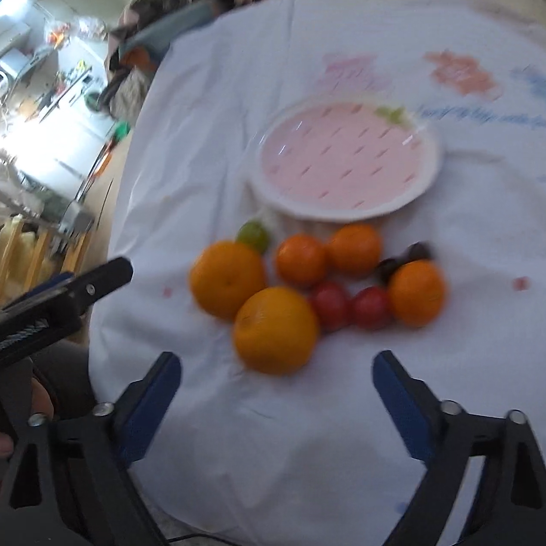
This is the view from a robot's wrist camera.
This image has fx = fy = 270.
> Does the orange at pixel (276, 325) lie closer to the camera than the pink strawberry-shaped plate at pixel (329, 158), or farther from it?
Closer.
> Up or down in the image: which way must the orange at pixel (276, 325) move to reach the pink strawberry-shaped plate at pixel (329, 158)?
Up.
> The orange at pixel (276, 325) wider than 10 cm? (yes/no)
No.
